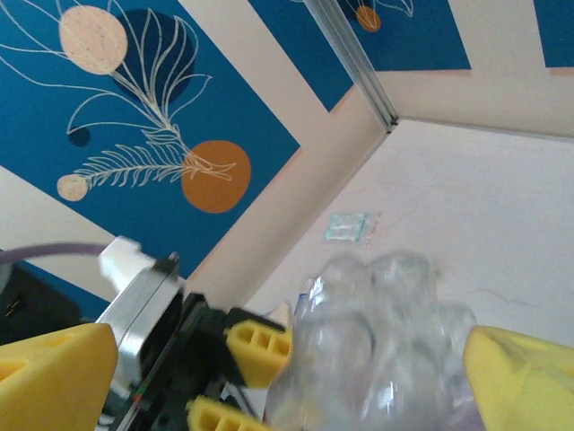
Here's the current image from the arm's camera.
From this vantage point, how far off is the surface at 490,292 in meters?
around 0.521 meters

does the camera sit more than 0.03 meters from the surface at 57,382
yes

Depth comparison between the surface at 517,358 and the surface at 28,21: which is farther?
the surface at 28,21

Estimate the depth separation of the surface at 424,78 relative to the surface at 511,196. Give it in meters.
around 0.155 meters

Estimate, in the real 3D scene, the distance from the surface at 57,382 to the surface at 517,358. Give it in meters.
around 0.097 meters

